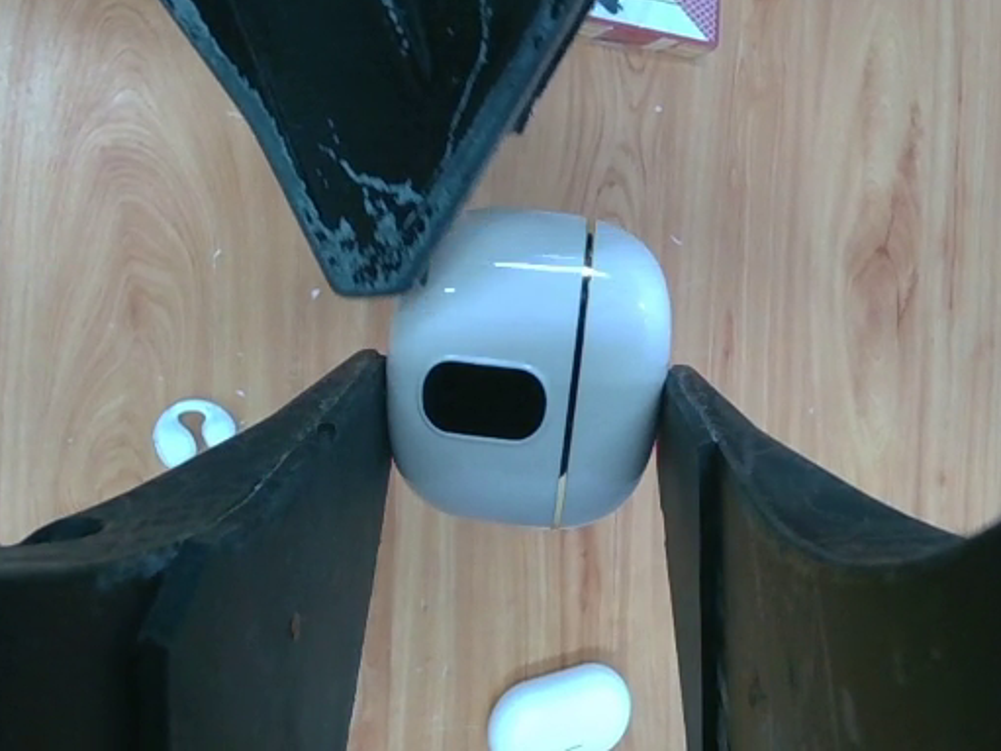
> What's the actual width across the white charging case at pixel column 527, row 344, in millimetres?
42mm
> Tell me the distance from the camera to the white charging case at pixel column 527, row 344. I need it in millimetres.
124mm
